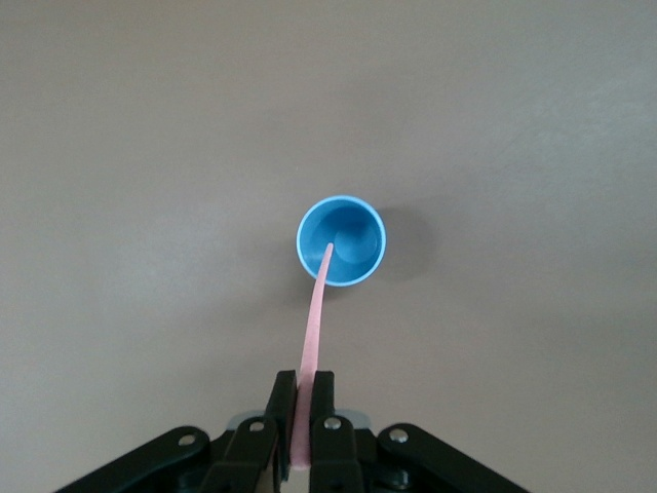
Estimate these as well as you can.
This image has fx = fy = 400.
distance from camera to point (x=315, y=260) ... 0.370 m
depth at the chopstick at pixel (x=313, y=329) ... 0.195 m
the blue cup at pixel (x=343, y=241) depth (from camera) ... 0.422 m
less depth (point (x=470, y=305) vs point (x=62, y=16)) ... point (x=470, y=305)
Euclidean distance the chopstick at pixel (x=313, y=329) to point (x=205, y=425) ... 0.352 m
distance from camera to point (x=238, y=98) ... 0.464 m
